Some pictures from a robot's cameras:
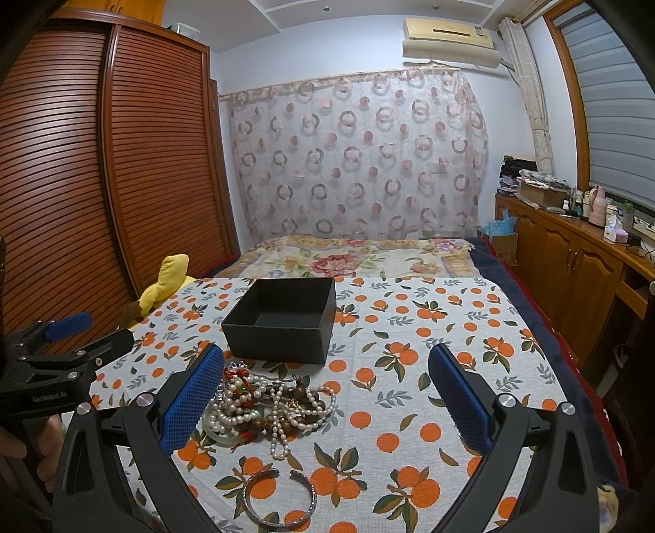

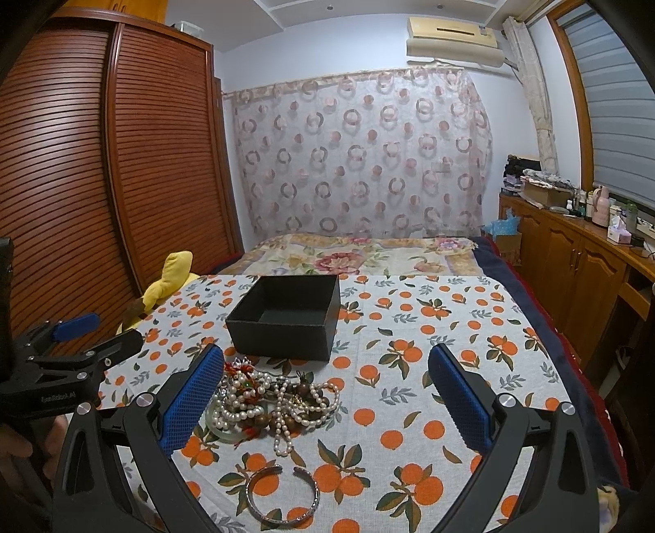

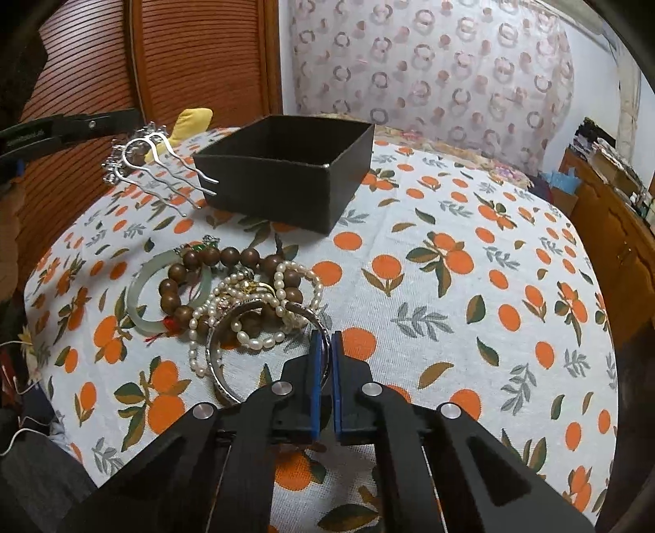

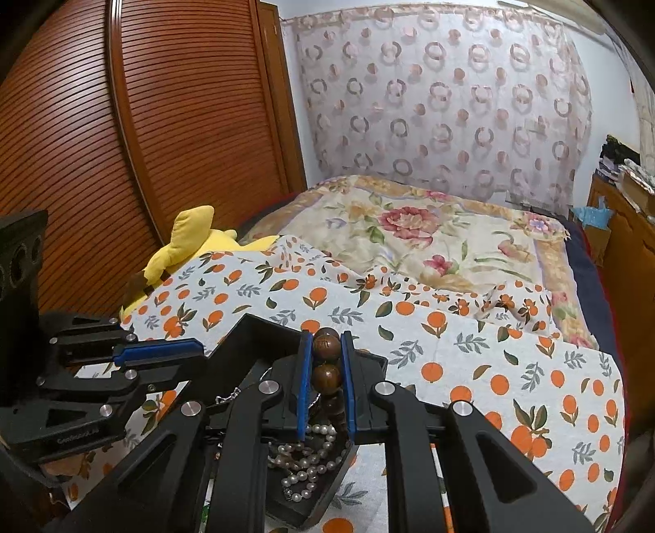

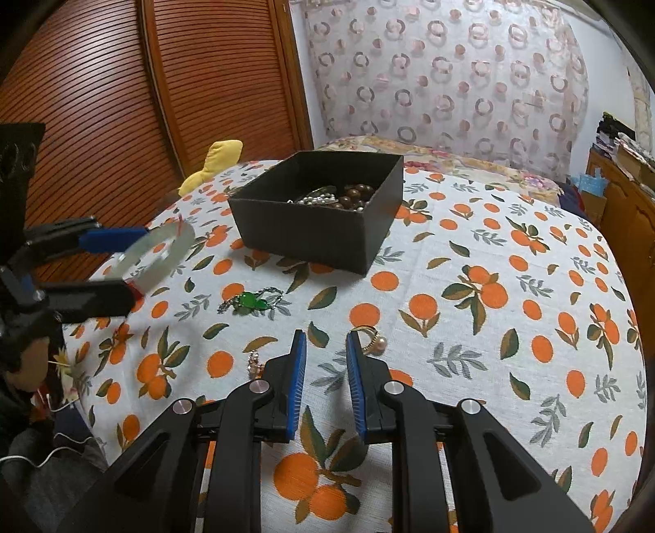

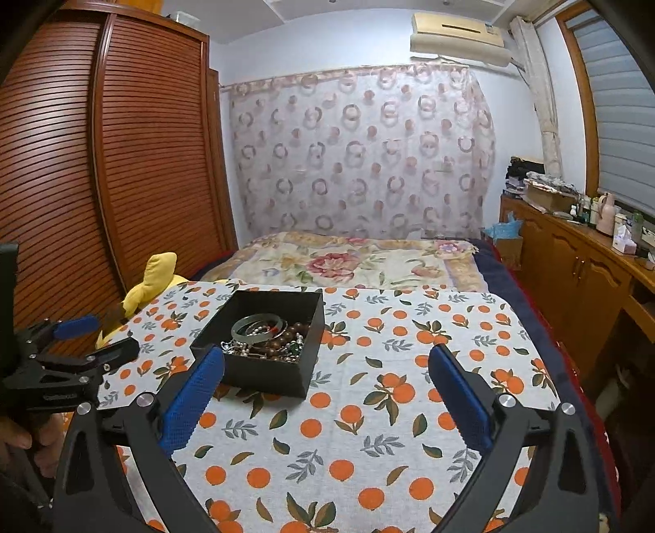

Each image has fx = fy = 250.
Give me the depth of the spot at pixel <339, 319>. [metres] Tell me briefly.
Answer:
Maybe 0.37 metres.
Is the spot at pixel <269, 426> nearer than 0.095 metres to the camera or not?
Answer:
no
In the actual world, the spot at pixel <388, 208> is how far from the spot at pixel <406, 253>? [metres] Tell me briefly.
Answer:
That's roughly 0.89 metres.
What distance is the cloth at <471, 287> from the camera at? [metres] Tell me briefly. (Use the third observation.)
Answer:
About 0.16 metres.
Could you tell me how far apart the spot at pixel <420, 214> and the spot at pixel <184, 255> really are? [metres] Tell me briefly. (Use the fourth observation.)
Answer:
Around 0.91 metres, point to point.
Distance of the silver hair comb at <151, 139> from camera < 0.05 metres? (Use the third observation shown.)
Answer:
no
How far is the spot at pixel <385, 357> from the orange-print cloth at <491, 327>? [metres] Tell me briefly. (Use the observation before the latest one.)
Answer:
Approximately 0.08 metres.
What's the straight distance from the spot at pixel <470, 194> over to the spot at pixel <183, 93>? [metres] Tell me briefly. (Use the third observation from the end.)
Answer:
The distance is about 1.90 metres.
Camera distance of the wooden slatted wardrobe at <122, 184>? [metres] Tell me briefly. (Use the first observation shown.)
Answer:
Somewhere near 0.68 metres.
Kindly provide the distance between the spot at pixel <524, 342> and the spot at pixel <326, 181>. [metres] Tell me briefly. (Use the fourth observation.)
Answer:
~1.27 metres
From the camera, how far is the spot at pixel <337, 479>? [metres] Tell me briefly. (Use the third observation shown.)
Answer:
Maybe 0.09 metres.
